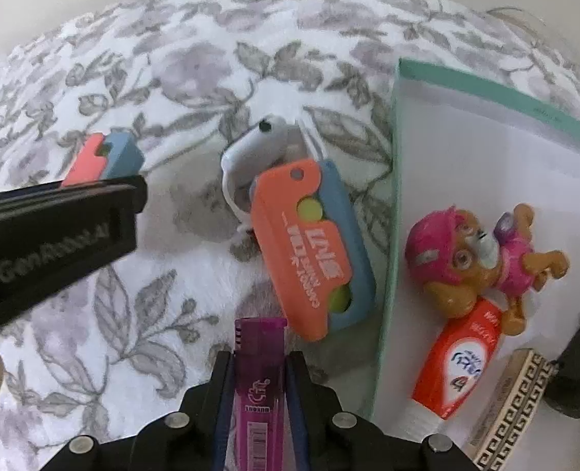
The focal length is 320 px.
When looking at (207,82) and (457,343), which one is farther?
(207,82)

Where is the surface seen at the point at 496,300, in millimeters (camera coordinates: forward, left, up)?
(114, -91, -24)

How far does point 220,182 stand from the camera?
0.569 ft

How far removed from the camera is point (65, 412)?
0.422ft

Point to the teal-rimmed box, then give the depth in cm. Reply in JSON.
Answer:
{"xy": [431, 172], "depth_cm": 16.1}

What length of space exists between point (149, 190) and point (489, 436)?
0.221 metres

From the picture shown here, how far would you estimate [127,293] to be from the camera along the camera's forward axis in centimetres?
15.3

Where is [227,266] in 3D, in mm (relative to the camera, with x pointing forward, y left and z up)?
(154, 31, -15)

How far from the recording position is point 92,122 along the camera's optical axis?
0.696ft

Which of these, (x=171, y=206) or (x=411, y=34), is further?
(x=411, y=34)

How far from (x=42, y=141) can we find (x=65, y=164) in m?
0.062

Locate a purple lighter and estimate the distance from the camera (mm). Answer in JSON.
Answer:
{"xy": [257, 399], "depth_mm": 108}

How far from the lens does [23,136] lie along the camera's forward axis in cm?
23.0

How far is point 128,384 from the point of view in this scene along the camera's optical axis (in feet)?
0.441

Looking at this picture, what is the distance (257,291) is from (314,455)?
93 mm

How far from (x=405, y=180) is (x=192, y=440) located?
151mm

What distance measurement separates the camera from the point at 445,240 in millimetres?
110

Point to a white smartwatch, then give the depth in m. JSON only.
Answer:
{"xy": [251, 146], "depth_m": 0.144}

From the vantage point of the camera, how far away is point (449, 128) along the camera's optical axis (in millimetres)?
171

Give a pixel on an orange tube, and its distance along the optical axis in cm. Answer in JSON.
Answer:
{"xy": [456, 368], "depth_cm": 10.5}

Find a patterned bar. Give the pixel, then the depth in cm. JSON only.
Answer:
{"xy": [507, 413], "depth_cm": 9.9}
